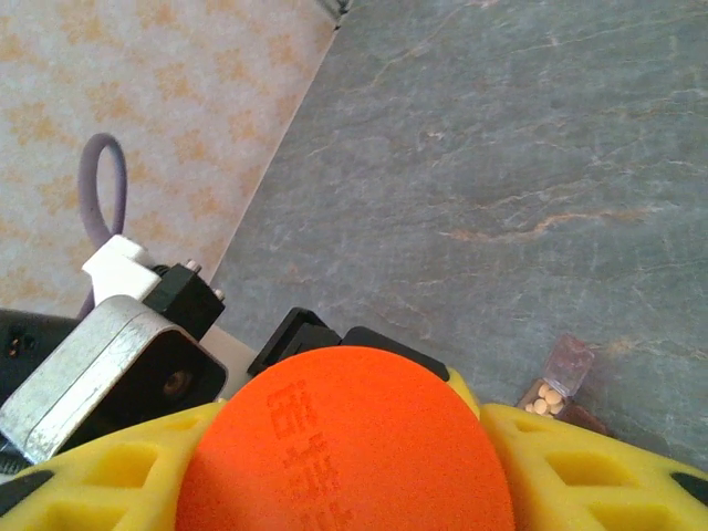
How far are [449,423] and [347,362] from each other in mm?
19

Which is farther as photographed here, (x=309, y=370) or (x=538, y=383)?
(x=538, y=383)

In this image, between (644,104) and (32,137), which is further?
(32,137)

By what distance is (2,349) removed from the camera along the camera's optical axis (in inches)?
6.46

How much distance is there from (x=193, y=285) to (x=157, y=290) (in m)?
0.010

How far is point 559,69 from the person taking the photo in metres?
0.402

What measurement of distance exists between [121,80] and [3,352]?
1.784ft

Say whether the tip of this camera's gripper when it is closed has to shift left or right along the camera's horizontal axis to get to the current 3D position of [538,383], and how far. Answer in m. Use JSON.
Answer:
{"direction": "right", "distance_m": 0.130}

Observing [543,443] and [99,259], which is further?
[99,259]

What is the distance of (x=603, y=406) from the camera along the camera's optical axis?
0.975 feet

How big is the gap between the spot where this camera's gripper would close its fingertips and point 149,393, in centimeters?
5.6

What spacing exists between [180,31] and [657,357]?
0.684 metres

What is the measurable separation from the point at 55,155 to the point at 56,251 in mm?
136

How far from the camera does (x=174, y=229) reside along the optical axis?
2.306 feet

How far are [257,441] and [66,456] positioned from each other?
30 millimetres

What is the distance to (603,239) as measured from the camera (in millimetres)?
331

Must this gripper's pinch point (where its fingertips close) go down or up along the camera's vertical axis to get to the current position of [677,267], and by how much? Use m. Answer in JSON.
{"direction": "up", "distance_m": 0.032}

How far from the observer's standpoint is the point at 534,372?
333 mm

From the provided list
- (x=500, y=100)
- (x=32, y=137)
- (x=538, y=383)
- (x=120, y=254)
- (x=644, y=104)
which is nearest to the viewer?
(x=120, y=254)

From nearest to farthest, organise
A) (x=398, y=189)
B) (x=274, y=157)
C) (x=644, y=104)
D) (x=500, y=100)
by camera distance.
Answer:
1. (x=644, y=104)
2. (x=500, y=100)
3. (x=398, y=189)
4. (x=274, y=157)

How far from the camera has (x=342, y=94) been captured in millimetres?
613

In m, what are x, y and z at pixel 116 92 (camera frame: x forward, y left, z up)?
(0.589, 0.332, 0.233)

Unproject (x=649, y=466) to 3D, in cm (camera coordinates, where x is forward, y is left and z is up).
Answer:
(6.5, -4.4, -3.1)

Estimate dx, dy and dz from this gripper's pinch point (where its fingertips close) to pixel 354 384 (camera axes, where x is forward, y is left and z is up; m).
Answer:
(-0.023, 0.001, 0.015)

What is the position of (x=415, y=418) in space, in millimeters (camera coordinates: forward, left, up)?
(67, -9, -25)

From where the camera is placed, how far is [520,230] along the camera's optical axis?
1.238ft

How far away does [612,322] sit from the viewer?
30.9 centimetres
